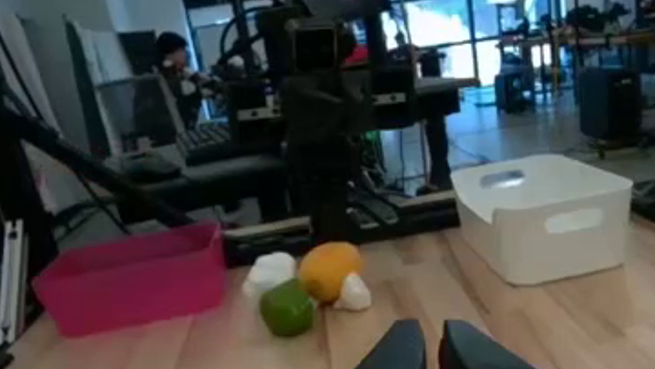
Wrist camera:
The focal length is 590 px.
Input: For my depth test, please say which of the spot at pixel (646, 42) and the spot at pixel (24, 339) is the farther object.
Output: The spot at pixel (646, 42) is more distant.
Input: In the actual world, the spot at pixel (35, 355) is how far from the spot at pixel (386, 102)?
Output: My estimate is 43.5 cm.
Input: how far away is the spot at pixel (24, 339) from the spot at pixel (483, 126)
Output: Somewhere around 478.9 cm.
Input: Of the spot at pixel (544, 186) and the spot at pixel (483, 126), which is a longer way from the camera?
Output: That's the spot at pixel (483, 126).
Input: What depth would a depth sensor at the camera report for the spot at pixel (386, 102)?
Output: The spot at pixel (386, 102) sits about 61.9 cm away.
